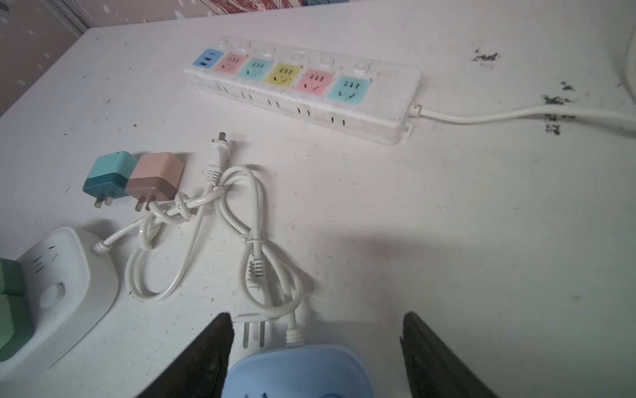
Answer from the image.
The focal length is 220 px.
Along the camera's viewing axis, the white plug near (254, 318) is 0.163 metres out.
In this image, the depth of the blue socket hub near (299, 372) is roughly 0.134 metres.
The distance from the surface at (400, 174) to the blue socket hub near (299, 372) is 0.167 metres.
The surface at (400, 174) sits 0.212 metres from the camera.
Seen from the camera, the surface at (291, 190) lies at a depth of 0.226 metres.
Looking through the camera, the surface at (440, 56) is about 0.270 metres away.
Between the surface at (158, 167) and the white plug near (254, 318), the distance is 0.180 metres.
